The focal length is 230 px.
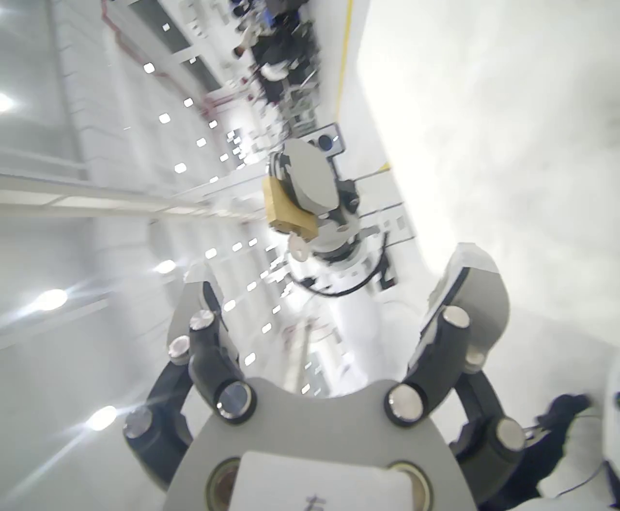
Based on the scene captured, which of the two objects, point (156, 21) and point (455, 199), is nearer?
point (455, 199)

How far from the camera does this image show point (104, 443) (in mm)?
2041

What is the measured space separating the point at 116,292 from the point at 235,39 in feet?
18.835

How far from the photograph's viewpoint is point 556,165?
0.215m

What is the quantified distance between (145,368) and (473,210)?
384.1 centimetres

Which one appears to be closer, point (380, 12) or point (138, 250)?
point (380, 12)

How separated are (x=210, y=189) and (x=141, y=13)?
3711 millimetres

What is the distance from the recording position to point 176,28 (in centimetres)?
456.0

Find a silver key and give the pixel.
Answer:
[301,248]

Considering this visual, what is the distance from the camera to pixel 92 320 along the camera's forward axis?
2350mm

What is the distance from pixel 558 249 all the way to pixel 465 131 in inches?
7.68

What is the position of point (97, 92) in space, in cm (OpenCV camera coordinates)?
(-317.5, -217.2, 302.1)

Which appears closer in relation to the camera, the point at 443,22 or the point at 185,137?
the point at 443,22

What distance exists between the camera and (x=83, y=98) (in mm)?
2760

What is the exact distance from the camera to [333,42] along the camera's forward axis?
2.937m

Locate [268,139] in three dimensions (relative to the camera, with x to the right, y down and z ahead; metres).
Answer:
(-1.350, -2.961, 6.588)

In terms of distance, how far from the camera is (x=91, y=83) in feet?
9.577

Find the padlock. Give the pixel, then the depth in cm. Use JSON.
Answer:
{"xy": [288, 210], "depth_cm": 15.9}

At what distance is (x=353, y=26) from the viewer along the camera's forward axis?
2182 millimetres
